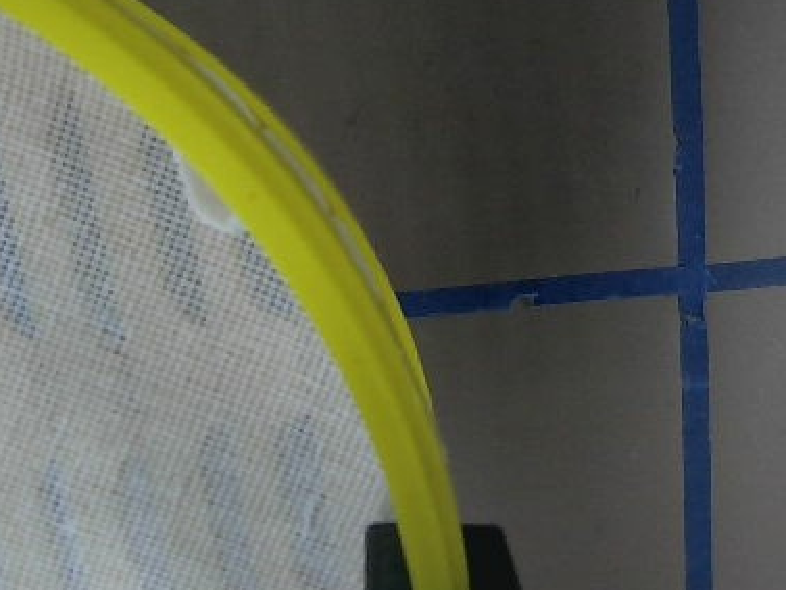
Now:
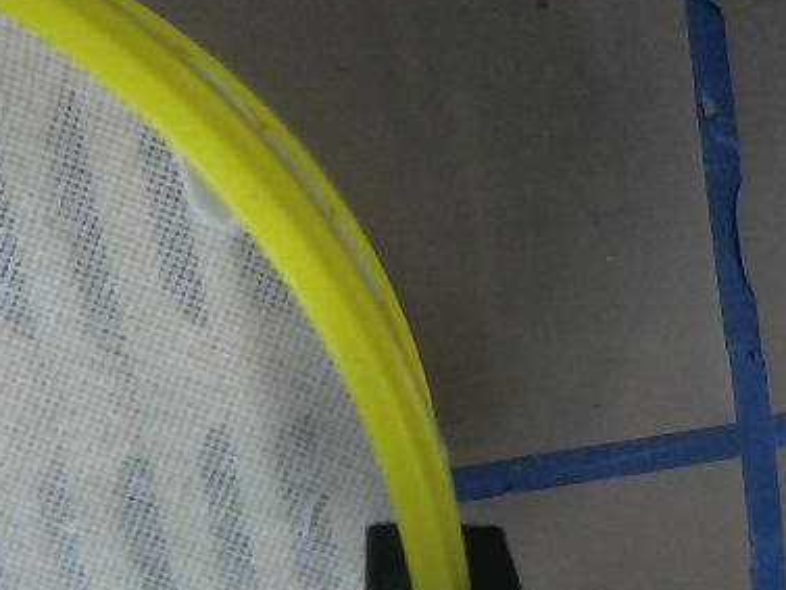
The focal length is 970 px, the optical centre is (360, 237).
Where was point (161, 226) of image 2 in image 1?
moved
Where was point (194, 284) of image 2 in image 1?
moved
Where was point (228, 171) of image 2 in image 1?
moved
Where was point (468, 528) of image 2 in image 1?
on the gripper
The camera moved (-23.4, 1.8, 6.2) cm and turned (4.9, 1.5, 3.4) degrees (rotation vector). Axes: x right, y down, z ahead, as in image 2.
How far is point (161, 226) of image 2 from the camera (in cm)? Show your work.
In image 1: it moved, so can't triangulate
Estimated depth ≈ 15.5 cm
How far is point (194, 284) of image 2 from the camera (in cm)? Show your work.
In image 1: it moved, so can't triangulate
Estimated depth ≈ 15.7 cm
